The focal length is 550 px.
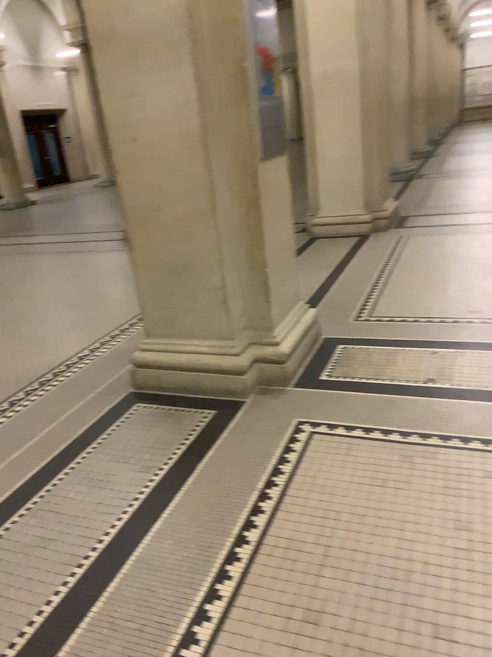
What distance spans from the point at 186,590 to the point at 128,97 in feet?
7.03

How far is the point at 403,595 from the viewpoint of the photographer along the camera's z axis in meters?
1.62

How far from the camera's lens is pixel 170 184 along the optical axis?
8.90 ft

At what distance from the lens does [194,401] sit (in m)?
2.93

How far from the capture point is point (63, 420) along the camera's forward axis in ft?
9.49

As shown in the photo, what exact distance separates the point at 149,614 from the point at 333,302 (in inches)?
114

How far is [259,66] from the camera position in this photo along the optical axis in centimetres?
274

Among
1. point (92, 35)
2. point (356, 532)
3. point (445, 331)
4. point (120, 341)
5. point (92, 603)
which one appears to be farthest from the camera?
point (120, 341)

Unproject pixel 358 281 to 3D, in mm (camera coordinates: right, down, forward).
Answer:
(940, -392, 4605)

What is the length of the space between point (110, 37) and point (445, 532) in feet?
8.21

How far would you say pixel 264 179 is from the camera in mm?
2885

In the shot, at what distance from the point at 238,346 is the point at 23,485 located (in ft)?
4.05

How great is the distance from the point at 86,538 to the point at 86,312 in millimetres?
2888

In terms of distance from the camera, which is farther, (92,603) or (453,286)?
(453,286)

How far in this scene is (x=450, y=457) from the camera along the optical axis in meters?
2.23

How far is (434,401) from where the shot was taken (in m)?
2.65

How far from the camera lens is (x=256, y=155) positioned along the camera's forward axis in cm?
282

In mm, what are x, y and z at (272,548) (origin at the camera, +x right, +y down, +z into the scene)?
(89, 734, 1861)

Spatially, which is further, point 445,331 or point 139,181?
point 445,331

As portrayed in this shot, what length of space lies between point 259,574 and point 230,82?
212cm

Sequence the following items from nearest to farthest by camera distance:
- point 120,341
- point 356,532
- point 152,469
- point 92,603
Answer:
point 92,603
point 356,532
point 152,469
point 120,341

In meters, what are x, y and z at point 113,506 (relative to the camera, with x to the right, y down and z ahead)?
(-0.52, 0.69, 2.16)

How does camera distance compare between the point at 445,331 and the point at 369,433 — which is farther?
the point at 445,331
